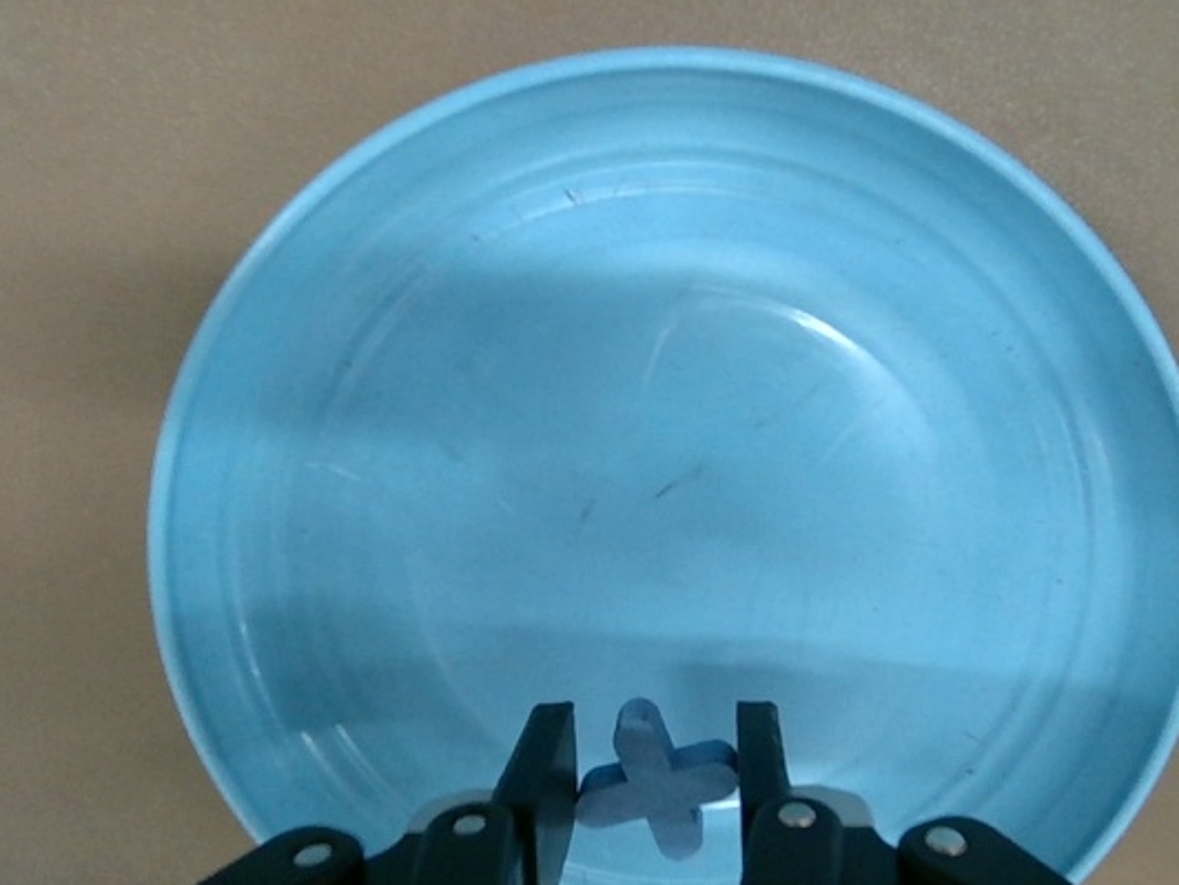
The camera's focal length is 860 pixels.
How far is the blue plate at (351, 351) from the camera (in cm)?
17.0
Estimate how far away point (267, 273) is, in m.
0.147
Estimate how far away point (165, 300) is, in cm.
17.1
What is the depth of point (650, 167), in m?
0.159
